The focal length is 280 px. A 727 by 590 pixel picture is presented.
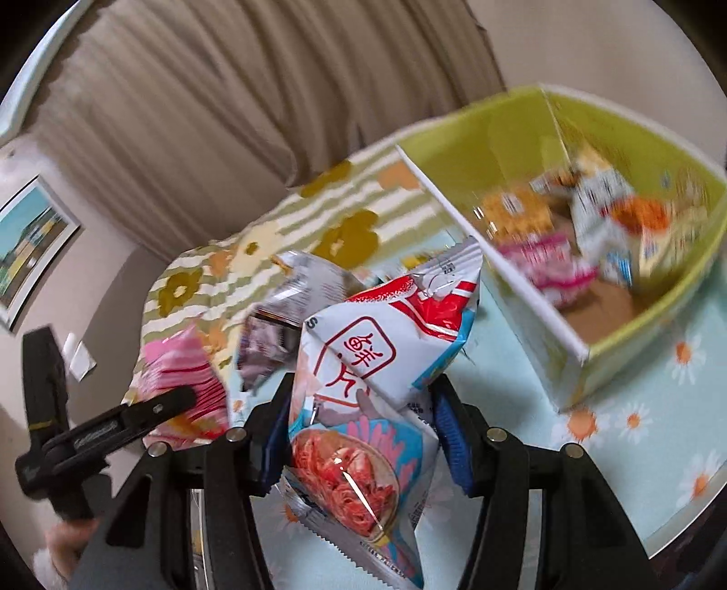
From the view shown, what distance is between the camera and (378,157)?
38.97 inches

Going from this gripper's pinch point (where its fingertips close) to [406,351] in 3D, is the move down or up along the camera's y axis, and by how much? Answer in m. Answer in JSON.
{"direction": "up", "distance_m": 0.022}

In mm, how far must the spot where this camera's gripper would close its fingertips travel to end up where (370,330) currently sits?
45

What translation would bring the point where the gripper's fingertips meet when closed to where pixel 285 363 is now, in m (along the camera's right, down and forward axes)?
(-0.105, 0.037, 0.228)

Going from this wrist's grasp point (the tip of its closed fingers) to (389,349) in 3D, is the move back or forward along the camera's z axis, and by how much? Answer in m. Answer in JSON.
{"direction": "back", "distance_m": 0.036}

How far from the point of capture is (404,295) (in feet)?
0.330

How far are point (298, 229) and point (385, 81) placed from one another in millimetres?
824

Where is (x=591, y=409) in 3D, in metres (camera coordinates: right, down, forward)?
(0.182, 0.081, 0.156)

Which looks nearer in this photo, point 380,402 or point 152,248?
point 380,402

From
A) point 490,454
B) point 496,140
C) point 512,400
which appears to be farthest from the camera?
point 496,140

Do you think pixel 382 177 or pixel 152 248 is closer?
pixel 382 177

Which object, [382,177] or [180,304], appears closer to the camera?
[382,177]

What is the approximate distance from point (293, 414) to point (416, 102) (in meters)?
1.452

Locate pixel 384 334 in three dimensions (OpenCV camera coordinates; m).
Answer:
(0.007, 0.009, 0.094)

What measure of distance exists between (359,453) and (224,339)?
0.855 m

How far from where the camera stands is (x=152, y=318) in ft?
3.354

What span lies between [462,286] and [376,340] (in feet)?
0.127

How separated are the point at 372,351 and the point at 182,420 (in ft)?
0.545

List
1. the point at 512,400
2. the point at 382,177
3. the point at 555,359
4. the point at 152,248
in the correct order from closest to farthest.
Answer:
1. the point at 555,359
2. the point at 512,400
3. the point at 382,177
4. the point at 152,248

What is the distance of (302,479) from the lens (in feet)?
0.253

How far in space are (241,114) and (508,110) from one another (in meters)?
1.254

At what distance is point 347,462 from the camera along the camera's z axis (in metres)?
0.073

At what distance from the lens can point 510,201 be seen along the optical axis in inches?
10.63

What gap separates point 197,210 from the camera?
4.388 ft

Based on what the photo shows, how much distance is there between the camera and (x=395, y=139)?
3.283ft

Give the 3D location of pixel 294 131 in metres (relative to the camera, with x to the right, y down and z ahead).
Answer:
(-0.322, -0.828, 1.083)

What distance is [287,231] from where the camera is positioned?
102.2 cm
